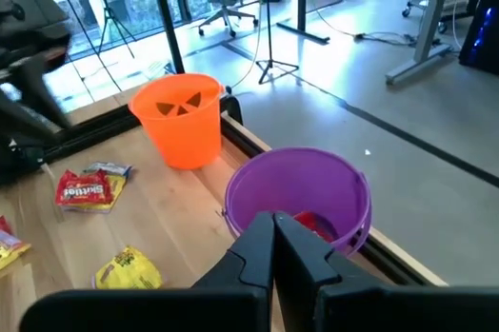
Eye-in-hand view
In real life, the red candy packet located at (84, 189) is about 7.9 centimetres long.
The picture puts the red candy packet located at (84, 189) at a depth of 49.0 centimetres.
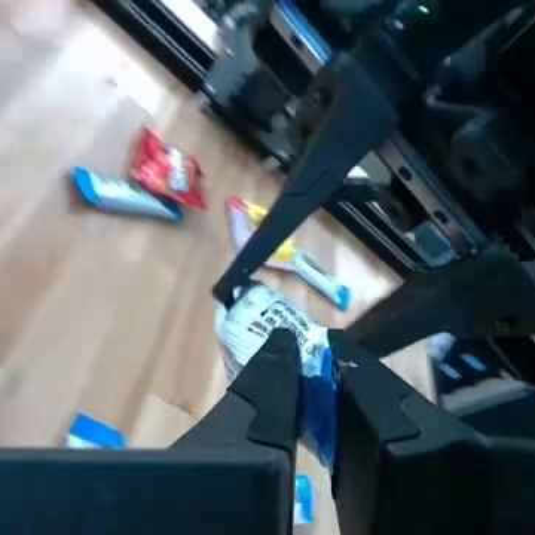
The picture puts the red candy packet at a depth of 40.8 centimetres.
